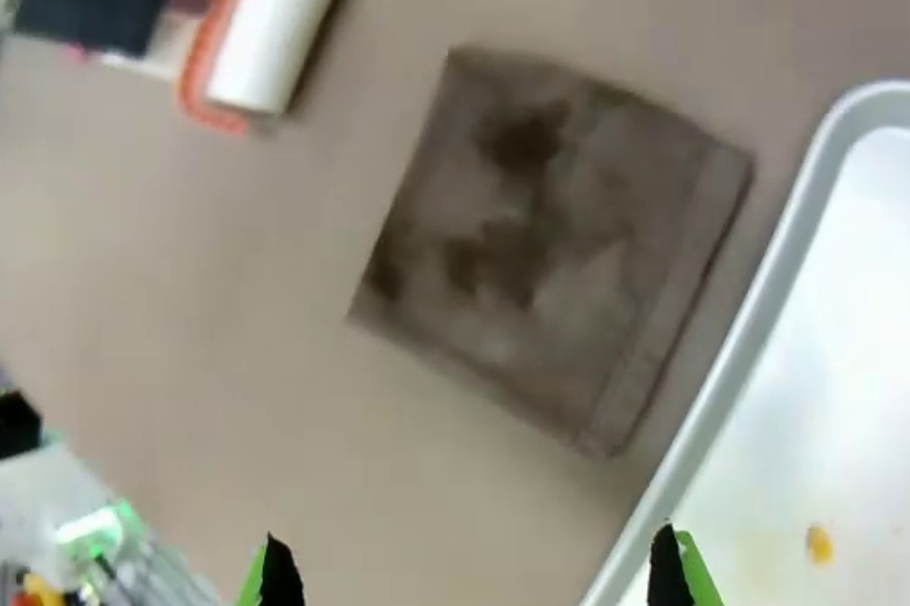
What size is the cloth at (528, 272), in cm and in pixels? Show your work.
Actual size ≈ 15.7 cm
Edge pixels: (480, 378), (614, 87)
Size in pixels = √((614 − 480)² + (378 − 87)²) = 320 px
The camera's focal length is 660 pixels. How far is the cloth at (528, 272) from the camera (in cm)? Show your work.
Depth = focal length × actual size / size in pixels = 660 × 15.7 / 320 = 32.4 cm
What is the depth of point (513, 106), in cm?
31.2
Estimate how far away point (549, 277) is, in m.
0.311
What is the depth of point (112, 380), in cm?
48.2
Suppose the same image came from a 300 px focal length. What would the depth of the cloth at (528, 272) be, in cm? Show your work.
Depth = focal length × actual size / size in pixels = 300 × 15.7 / 320 = 14.7 cm
